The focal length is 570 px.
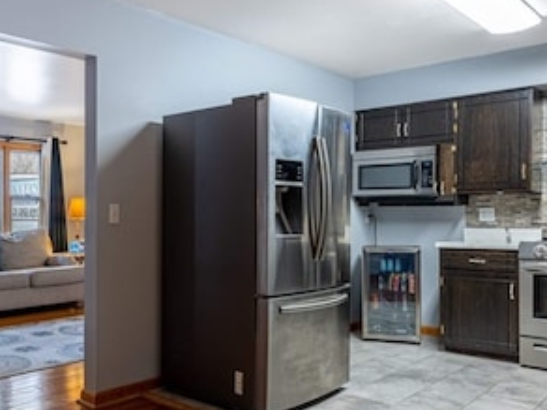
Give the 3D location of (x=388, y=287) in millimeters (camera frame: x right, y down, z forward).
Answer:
(1026, 773, 5512)

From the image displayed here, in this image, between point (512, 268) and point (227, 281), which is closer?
point (227, 281)

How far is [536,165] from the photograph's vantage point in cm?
516

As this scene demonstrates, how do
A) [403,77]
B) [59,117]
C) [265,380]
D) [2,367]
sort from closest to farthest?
1. [265,380]
2. [2,367]
3. [403,77]
4. [59,117]

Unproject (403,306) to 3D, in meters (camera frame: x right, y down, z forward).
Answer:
(1.15, 0.94, 5.48)

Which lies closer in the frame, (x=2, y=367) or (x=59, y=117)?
(x=2, y=367)

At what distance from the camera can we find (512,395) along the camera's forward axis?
3.92m

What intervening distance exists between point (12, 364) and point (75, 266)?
106 inches

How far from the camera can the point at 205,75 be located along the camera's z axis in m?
4.18

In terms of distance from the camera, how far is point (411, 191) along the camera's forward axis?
545 centimetres

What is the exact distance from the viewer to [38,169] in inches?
310

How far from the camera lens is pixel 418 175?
214 inches

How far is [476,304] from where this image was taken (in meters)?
4.95

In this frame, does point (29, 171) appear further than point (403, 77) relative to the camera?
Yes

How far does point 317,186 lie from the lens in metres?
3.55

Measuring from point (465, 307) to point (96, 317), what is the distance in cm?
311

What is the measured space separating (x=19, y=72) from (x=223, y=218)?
306 cm

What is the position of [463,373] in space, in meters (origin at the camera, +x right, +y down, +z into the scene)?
(1.36, 1.25, 4.43)

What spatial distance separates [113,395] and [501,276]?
3180 mm

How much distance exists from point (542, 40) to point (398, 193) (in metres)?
1.62

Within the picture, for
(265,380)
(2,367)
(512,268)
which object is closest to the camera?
(265,380)

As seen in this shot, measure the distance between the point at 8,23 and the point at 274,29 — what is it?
1999 millimetres

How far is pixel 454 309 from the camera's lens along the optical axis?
16.5ft
